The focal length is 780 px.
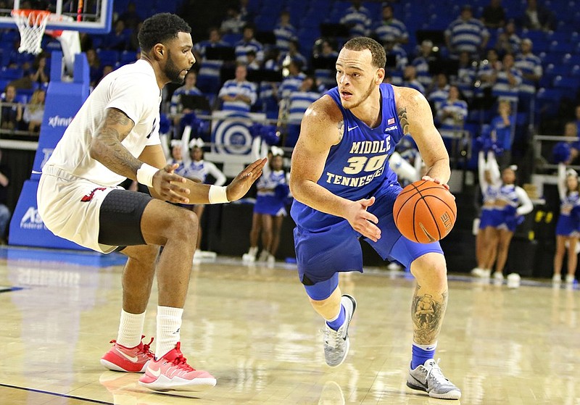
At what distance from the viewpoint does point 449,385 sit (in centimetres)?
392

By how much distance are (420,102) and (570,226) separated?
9.23m

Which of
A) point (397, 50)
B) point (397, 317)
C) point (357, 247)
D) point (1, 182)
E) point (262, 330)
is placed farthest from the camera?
point (397, 50)

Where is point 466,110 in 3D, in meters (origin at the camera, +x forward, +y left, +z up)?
(14.24, -3.21, 1.67)

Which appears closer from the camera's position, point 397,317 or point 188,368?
point 188,368

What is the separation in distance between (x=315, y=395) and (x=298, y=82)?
11.6 metres

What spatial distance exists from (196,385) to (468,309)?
496 centimetres

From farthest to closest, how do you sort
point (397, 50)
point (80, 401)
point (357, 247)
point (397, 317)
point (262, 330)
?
point (397, 50) > point (397, 317) > point (262, 330) > point (357, 247) > point (80, 401)

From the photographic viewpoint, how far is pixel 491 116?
49.0ft

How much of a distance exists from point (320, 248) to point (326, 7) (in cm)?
1459

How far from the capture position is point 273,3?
724 inches

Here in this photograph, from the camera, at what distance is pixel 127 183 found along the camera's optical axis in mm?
13688

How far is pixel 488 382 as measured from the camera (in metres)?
4.34

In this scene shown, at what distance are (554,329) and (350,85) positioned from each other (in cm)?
379

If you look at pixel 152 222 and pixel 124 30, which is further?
pixel 124 30

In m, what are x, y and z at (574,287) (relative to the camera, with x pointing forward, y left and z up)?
(11.45, -4.16, -1.25)

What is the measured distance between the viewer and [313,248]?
4.44 m

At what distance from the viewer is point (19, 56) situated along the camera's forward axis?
16859 mm

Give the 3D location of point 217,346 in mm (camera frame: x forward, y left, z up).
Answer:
(4953, 460, -912)

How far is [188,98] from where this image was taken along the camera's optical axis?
14.6 meters

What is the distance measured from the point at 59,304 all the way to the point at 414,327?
3310 millimetres

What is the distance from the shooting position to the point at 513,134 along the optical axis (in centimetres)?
1431

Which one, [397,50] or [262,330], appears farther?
[397,50]
